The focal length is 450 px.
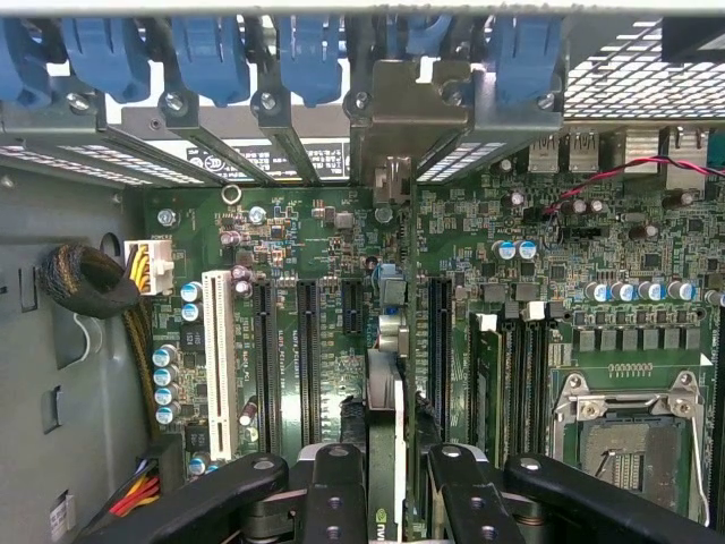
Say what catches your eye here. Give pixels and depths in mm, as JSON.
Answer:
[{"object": "blue clips", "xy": [305, 56], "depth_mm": 83}]

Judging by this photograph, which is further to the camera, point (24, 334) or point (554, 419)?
point (554, 419)

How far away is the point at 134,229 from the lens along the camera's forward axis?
0.201 m

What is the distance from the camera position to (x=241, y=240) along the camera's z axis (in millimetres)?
206

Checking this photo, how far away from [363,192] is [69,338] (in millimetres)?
131

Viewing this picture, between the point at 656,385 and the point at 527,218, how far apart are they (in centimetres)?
10.6

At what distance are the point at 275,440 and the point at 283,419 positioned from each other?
11 mm

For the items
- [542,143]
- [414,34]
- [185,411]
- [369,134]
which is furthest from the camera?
[185,411]

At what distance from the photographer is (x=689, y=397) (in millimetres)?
217

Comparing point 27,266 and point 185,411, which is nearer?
point 27,266

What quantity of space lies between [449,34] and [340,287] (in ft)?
0.439

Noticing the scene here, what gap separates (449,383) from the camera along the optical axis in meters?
0.212

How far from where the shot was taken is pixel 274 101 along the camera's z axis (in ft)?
0.315

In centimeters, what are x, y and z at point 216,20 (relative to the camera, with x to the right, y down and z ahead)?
(-2.6, -4.6, 8.0)

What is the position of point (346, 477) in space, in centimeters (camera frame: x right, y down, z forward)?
(-0.3, 4.2, 9.3)

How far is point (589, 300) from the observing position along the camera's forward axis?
21.3cm

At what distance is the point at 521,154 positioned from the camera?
194 mm

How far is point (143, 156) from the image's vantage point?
5.05 inches
